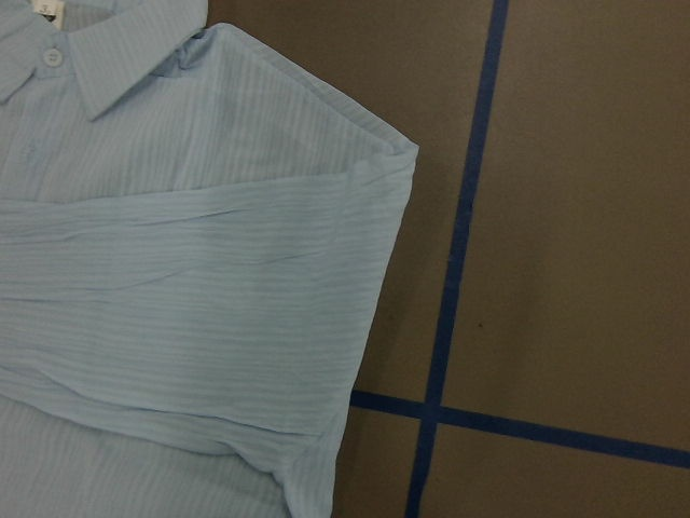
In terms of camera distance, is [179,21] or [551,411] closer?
[551,411]

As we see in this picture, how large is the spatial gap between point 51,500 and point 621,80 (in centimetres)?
44.1

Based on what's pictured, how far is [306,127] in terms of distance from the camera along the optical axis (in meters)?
0.324

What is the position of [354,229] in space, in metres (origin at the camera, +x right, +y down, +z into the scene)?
(0.005, -0.017, 0.296)

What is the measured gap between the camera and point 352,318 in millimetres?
296

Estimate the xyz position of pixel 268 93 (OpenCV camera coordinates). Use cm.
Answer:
(-5.1, -10.8, 32.9)

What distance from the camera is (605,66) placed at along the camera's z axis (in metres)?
0.319

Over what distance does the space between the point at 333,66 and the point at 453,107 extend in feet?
0.274

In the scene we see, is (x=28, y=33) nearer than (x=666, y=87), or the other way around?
(x=666, y=87)

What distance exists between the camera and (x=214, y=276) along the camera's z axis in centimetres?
31.6

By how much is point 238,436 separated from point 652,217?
28.4 centimetres

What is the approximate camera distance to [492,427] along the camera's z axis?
11.67 inches

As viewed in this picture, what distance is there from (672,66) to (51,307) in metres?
0.425

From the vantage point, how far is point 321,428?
0.292m

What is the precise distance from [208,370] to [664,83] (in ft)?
1.112

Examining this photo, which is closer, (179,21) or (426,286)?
(426,286)

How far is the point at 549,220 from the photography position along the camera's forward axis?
309 millimetres

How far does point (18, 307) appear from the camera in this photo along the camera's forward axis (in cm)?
31.9

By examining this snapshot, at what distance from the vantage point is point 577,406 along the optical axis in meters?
0.295

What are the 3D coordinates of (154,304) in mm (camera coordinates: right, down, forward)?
(-121, 30, 315)

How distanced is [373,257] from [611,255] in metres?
0.146
